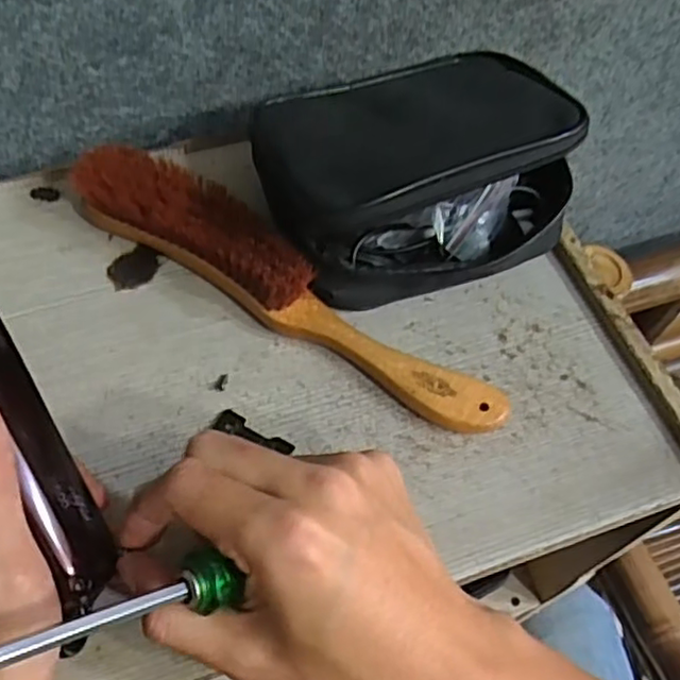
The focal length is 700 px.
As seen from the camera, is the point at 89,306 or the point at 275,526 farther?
the point at 89,306

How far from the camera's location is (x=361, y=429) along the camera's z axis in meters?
0.349

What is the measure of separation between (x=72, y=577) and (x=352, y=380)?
16.2 centimetres

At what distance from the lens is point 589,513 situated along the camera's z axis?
33.2 cm

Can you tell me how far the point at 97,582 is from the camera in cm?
27.0

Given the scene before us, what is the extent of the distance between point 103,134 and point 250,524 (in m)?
0.323

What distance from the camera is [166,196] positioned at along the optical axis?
1.235ft

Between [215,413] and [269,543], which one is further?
[215,413]

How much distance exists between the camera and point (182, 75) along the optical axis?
0.444 m

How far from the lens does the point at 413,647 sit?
0.251 metres

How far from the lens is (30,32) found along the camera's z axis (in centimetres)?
38.7

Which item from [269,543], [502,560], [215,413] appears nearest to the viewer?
[269,543]

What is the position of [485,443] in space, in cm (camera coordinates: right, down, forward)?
(7.3, 5.2, 34.8)

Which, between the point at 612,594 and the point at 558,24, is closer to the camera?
the point at 558,24

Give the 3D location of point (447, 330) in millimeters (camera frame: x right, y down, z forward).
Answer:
(59, -5, 382)

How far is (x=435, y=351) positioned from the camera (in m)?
0.375

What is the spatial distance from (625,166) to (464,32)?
29.0 centimetres

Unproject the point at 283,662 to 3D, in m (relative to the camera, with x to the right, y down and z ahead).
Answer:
(-0.020, 0.115, 0.248)

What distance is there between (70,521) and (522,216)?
0.283 m

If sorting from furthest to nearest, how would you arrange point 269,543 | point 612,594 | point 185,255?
point 612,594 → point 185,255 → point 269,543

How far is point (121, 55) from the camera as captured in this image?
418mm

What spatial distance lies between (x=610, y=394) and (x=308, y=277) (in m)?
0.170

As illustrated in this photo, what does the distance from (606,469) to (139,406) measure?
0.771 ft
